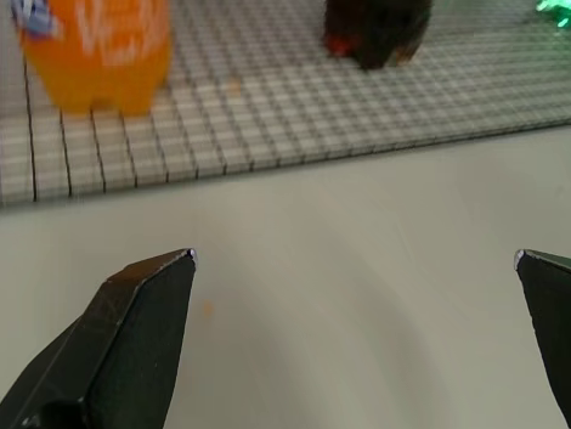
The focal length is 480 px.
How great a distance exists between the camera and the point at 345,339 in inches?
6.83

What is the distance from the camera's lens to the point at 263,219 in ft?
0.679

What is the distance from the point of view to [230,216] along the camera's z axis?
0.675ft

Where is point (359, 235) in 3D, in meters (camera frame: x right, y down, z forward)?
(0.032, 0.009, 0.208)

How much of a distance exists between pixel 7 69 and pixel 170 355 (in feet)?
0.708

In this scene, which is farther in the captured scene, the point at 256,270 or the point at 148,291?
the point at 256,270

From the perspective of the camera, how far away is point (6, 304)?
16.7 cm

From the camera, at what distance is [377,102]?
272 millimetres

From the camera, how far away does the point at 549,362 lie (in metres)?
0.086

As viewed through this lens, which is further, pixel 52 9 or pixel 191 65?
pixel 191 65

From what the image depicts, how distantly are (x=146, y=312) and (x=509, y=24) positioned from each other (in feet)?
1.279

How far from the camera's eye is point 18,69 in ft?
0.804

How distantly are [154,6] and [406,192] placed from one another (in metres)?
0.136

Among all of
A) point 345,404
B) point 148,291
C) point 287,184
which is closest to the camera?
point 148,291

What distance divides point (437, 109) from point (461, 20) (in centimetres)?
13.0

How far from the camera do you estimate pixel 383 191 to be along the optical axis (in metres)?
0.228

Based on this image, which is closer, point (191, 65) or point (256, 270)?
point (256, 270)

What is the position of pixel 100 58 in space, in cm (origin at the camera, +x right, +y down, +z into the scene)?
(-7.2, -6.1, 19.5)

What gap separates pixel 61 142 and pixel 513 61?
0.961 feet

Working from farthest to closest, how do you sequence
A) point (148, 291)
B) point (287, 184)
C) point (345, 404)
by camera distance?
point (287, 184) → point (345, 404) → point (148, 291)

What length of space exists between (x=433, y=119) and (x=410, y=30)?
49mm

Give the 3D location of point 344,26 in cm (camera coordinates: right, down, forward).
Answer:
(3.2, -10.2, 26.3)

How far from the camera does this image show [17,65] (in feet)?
0.813
